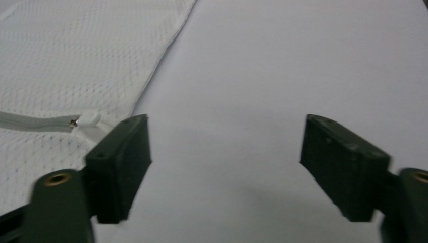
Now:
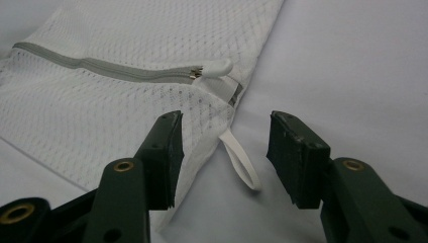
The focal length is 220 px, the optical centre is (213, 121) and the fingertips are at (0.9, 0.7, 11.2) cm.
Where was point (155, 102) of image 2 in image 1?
[36, 151]
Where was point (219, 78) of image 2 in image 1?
[95, 126]
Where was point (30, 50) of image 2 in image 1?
out of view
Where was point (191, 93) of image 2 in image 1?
[69, 140]
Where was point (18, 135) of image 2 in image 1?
out of view
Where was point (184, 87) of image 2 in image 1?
[63, 135]
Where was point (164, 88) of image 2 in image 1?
[45, 137]
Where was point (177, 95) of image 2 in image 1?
[57, 143]
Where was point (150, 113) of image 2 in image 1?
[31, 162]
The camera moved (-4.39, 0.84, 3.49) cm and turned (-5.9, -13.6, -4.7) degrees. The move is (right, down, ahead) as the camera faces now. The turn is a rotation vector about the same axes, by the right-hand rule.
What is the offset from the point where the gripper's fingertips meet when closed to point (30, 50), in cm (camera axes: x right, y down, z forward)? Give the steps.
In image 1: out of view, so can't triangulate
Estimated depth ~ 24.1 cm
Right of the camera ~ -20.2 cm
Down from the camera ~ -7.9 cm
Offset = (right, down, depth) - fingertips = (-20.2, -7.9, 24.1) - (0.9, 0.7, 11.2) = (-21.1, -8.6, 12.9) cm
If I closed now, would that point be between the fingertips? no
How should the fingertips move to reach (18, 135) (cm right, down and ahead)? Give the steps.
In image 1: out of view, so can't triangulate
Estimated depth ~ 18.3 cm
Right of the camera ~ -16.4 cm
Down from the camera ~ 1.2 cm
Offset = (right, down, depth) - fingertips = (-16.4, 1.2, 18.3) - (0.9, 0.7, 11.2) = (-17.3, 0.5, 7.1) cm
If I closed now, would that point be between the fingertips? no
